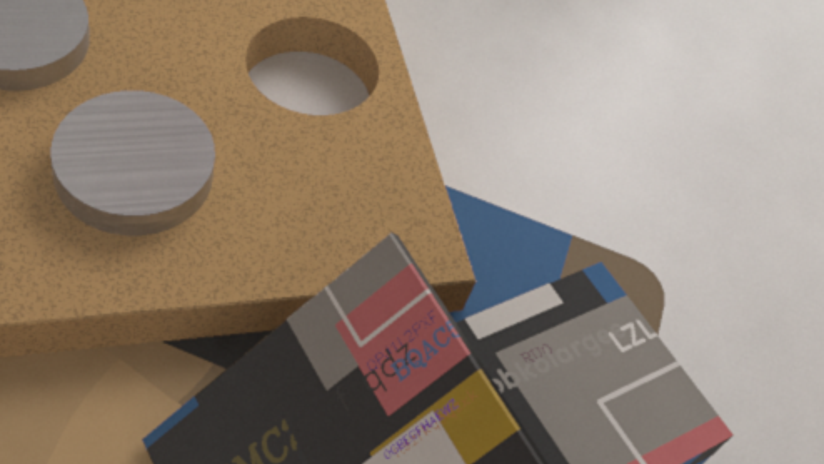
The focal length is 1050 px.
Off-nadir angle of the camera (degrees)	38°
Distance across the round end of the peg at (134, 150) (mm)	38 mm
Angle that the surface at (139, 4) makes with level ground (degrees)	0°
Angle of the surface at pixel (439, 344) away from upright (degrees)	47°
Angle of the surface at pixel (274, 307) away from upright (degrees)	2°
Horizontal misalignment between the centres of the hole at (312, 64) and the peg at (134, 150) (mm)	61 mm
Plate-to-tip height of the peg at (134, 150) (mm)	8 mm
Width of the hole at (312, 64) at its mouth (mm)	37 mm
